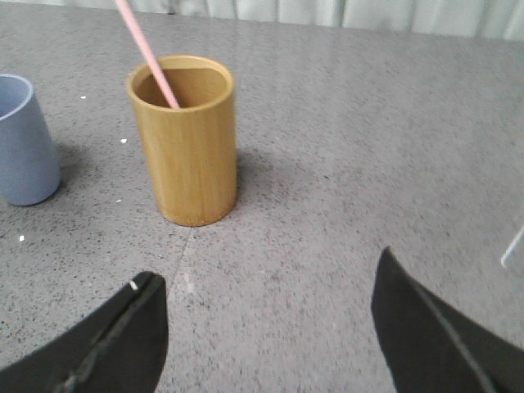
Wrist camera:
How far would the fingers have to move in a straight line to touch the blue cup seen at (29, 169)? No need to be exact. 32 centimeters.
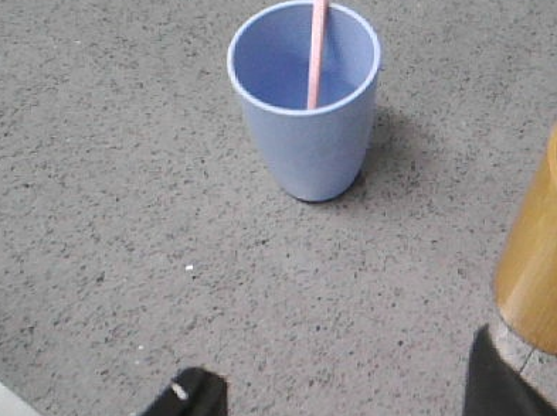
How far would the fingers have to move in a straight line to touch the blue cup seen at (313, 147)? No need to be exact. 26 centimeters.
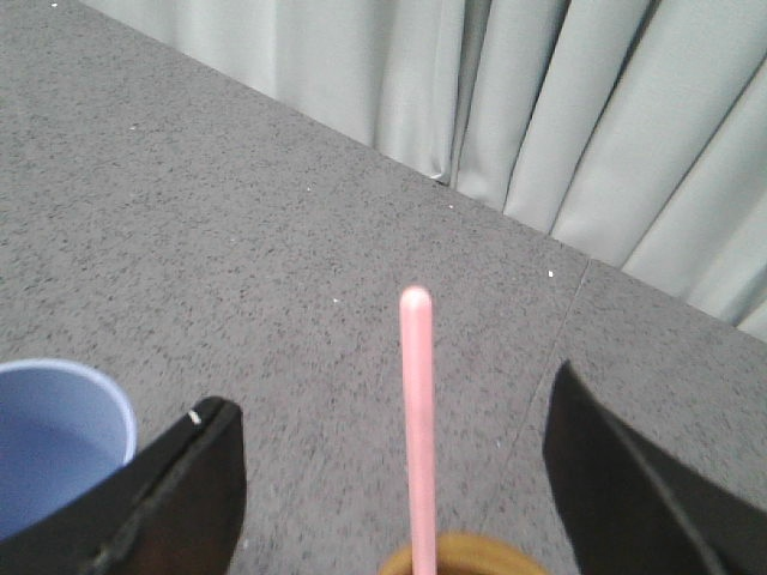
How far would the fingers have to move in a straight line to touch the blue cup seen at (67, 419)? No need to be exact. 19 centimeters.
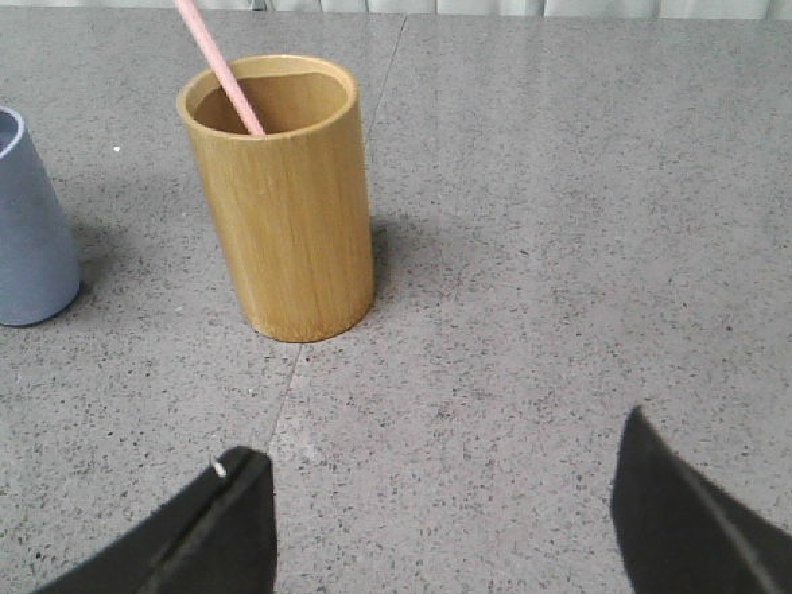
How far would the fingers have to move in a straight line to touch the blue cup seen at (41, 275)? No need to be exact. 33 centimeters.
